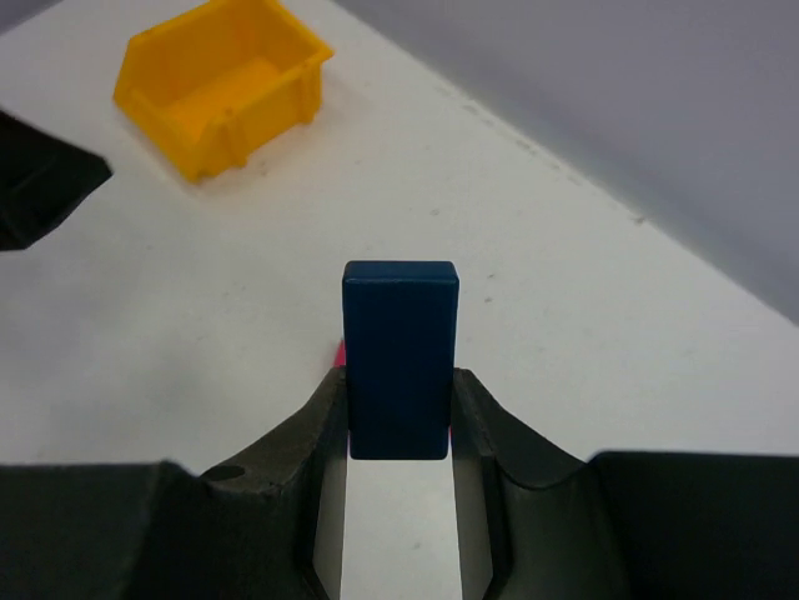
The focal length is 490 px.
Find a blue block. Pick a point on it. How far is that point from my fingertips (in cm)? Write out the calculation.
Where the fingertips would meet: pixel (404, 367), depth ~ 14.9 cm
Blue block: pixel (401, 305), depth ~ 12.4 cm
Ahead = object depth - fingertip depth = 12.4 - 14.9 = -2.5 cm
Right of the fingertips ~ -0.1 cm
Down from the fingertips ~ -1.8 cm
Straight-line distance = sqrt(ahead**2 + right**2 + down**2) = sqrt((-2.5)**2 + (-0.1)**2 + (-1.8)**2) = 3.1 cm
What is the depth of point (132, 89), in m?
0.480
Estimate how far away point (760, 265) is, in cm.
55.1
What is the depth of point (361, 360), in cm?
13.0
